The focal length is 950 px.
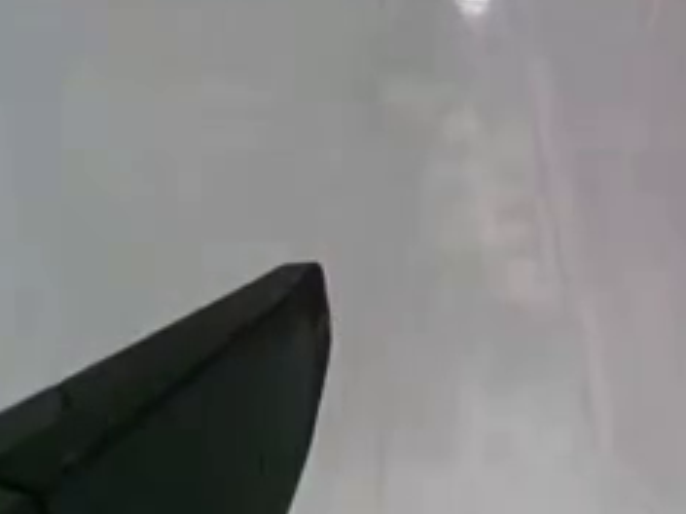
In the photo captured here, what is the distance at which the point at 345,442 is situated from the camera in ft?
0.953

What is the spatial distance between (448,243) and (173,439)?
0.829ft

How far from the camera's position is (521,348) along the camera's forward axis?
0.304 m

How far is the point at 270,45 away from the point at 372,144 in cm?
6.2

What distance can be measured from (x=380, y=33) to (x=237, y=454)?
311 mm

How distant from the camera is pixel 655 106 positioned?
0.361 m

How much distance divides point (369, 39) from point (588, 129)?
3.73 inches

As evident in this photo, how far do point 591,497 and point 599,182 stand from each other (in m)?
0.117

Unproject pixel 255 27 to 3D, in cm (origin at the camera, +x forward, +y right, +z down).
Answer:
(38.3, -3.3, -9.0)

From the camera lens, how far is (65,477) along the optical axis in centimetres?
6.9

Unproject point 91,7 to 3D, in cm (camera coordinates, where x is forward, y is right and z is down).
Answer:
(38.8, -9.4, -9.7)

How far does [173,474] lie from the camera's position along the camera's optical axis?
0.261ft

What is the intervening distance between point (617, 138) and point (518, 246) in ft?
0.215

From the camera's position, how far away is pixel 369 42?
37.9 centimetres

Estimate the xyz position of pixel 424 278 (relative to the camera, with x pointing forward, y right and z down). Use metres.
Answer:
(0.319, 0.028, 0.007)

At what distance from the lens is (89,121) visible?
1.175ft

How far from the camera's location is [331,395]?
29.8 cm

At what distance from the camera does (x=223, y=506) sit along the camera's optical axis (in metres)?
0.088
